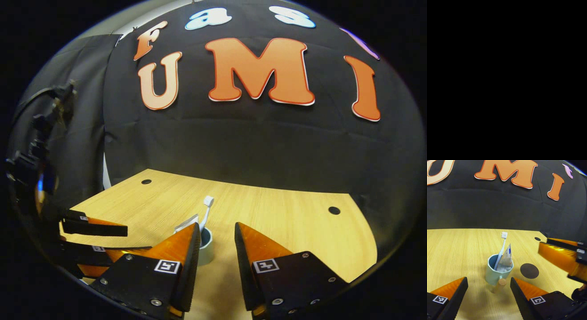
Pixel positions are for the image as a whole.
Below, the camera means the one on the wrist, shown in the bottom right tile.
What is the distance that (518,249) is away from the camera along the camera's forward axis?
49.2 cm

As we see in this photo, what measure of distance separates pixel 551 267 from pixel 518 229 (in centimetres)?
42.6

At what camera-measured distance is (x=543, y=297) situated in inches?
2.82

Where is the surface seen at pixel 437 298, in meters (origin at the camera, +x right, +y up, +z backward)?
(-0.071, -0.075, -0.047)

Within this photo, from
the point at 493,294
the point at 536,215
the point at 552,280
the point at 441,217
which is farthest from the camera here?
the point at 536,215

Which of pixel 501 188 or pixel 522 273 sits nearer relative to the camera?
pixel 522 273

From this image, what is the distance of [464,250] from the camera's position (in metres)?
0.386

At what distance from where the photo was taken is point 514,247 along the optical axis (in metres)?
0.501

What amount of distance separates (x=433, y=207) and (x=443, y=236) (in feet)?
0.794

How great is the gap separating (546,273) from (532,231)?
1.593 ft

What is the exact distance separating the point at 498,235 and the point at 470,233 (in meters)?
0.186

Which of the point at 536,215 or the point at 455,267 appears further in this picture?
the point at 536,215

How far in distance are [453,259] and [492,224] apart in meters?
0.384

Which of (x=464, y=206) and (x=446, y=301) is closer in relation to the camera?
(x=446, y=301)

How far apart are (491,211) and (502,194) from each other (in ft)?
0.490

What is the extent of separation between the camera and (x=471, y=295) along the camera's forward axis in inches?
8.10

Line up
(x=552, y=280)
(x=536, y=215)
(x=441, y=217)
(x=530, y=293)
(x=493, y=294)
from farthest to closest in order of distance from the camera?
(x=536, y=215) > (x=441, y=217) > (x=552, y=280) > (x=493, y=294) > (x=530, y=293)

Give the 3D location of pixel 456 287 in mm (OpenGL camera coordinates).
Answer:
(-72, -82, -92)

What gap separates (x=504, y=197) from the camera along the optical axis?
0.490 meters

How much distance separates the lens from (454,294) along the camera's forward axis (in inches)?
2.85

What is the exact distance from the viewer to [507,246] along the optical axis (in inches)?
19.24

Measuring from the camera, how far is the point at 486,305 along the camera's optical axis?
0.185 metres

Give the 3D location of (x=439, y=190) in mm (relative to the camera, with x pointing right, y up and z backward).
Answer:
(-381, 358, -304)
